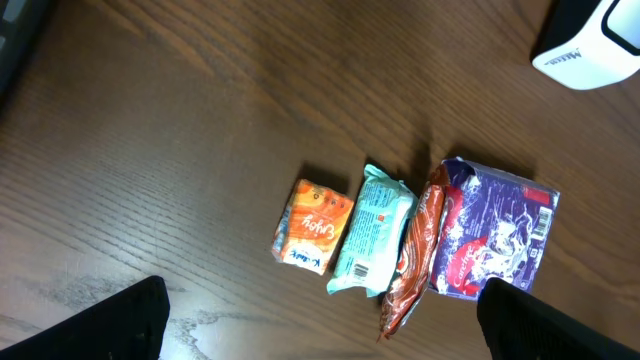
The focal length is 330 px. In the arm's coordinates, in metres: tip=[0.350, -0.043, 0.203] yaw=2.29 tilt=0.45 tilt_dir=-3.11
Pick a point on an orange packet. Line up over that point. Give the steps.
Orange packet: at (318, 208)
Spot straight below the gripper: (252, 191)
Gap right in the image ≈ 0.054 m
Gap up in the image ≈ -0.011 m
Image right, in the arm's axes = (cos(yaw), sin(yaw)) = (cos(2.29), sin(2.29)) = (-0.659, 0.752)
Image up, in the arm's axes = (-sin(yaw), cos(yaw)) = (-0.752, -0.659)
Move = gap right × image right + gap up × image up = 0.054 × (-0.659, 0.752) + (-0.011) × (-0.752, -0.659) = (-0.027, 0.048) m
Target = tip + move = (0.350, -0.043) + (-0.027, 0.048) = (0.323, 0.005) m
Length of the move = √((-0.027)² + 0.048²) = 0.055 m
Lined up to begin with (within 0.02 m)? 0.055 ≥ 0.02, so no
